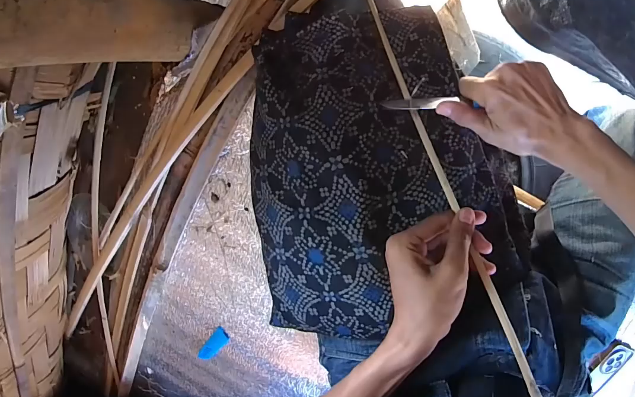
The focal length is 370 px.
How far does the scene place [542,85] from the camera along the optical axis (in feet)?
0.89

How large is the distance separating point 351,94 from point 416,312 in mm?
192

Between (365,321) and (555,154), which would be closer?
(555,154)

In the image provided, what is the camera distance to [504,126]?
0.945 feet

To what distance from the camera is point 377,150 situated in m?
0.31

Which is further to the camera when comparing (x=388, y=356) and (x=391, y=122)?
(x=391, y=122)

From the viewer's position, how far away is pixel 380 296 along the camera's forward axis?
1.066 feet

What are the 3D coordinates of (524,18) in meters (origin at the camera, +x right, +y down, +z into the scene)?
(0.250, -0.219, 0.355)

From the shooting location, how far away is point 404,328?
10.55 inches

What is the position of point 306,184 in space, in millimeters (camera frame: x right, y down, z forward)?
(-10, -13, 328)

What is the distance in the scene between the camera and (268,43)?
1.095 ft

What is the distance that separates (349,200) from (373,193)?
2.1cm

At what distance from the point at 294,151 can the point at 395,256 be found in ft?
0.41

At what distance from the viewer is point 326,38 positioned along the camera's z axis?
1.049 ft

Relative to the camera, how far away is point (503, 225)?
1.024 ft

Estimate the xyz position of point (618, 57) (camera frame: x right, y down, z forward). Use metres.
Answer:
(0.282, -0.126, 0.239)

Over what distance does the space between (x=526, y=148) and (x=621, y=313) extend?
25.3cm

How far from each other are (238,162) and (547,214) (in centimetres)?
40.4

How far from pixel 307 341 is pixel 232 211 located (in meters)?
0.22

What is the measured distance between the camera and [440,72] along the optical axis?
0.33m
